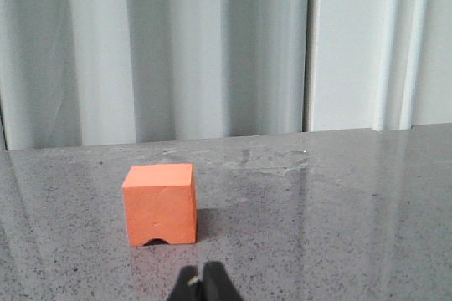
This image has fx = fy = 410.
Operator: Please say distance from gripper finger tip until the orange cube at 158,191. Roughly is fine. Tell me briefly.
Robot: Around 251 millimeters to the orange cube at 158,191.
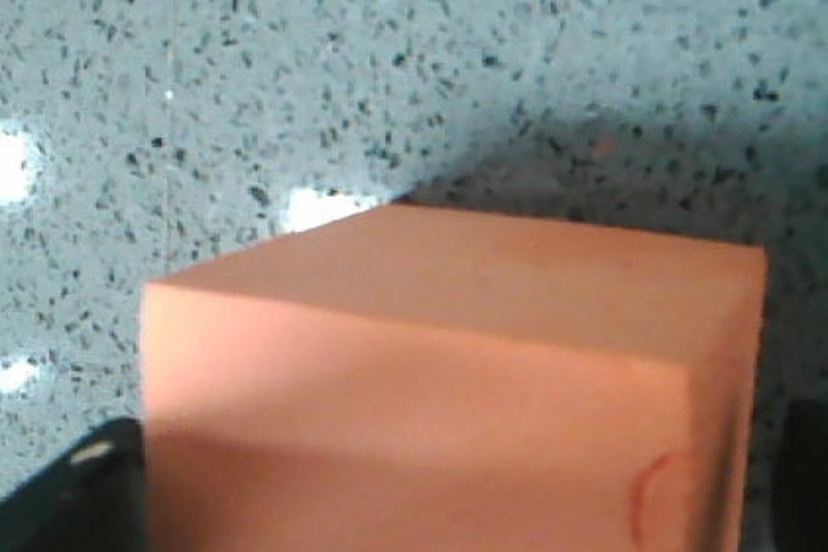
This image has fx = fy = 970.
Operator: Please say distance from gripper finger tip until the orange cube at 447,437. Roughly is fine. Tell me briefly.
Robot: Around 28 millimeters to the orange cube at 447,437.
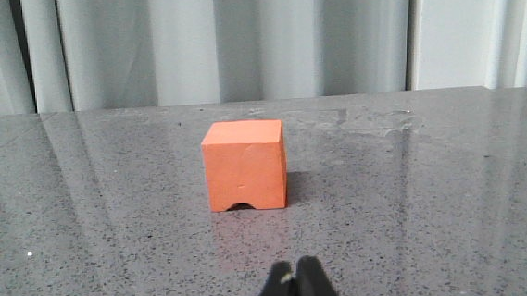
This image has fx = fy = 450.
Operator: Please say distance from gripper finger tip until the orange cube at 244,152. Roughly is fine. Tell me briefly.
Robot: Around 246 millimeters to the orange cube at 244,152.
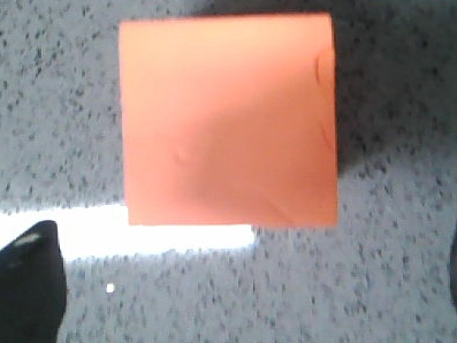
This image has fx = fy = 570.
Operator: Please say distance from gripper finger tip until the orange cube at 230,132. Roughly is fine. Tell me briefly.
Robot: Around 53 millimeters to the orange cube at 230,132.
